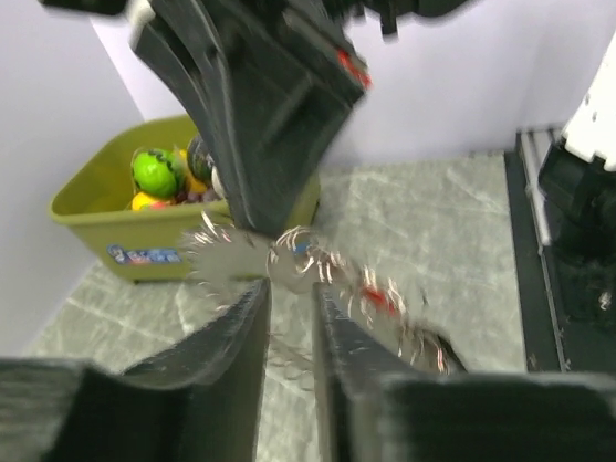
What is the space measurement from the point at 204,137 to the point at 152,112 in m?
0.778

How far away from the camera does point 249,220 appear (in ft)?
0.539

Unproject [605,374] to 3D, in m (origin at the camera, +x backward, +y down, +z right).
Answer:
(-0.408, 0.138, 0.286)

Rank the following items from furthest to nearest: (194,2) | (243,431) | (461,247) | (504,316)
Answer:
(461,247) > (504,316) > (194,2) > (243,431)

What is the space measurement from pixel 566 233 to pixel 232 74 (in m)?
0.456

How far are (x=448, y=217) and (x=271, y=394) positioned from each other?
0.353 meters

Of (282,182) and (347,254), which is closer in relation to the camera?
(282,182)

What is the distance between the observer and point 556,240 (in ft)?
1.715

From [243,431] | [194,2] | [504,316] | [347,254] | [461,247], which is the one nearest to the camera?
[243,431]

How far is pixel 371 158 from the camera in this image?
33.11 inches

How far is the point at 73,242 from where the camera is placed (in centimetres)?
75.5

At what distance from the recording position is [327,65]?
19.5 cm

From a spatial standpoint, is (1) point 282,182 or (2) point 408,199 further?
(2) point 408,199

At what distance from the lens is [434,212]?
0.649 meters

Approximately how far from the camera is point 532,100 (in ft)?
2.292

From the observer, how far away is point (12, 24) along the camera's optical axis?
25.88 inches

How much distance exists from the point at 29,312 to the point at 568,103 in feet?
3.032

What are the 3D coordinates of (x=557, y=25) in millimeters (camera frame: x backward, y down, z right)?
(-621, -294, 359)

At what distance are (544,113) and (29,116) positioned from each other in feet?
2.720

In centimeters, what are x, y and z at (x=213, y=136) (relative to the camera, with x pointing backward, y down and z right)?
(-18.5, -4.0, -4.0)

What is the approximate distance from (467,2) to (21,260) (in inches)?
27.78

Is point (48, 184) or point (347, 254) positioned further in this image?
point (48, 184)

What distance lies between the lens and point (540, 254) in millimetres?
541
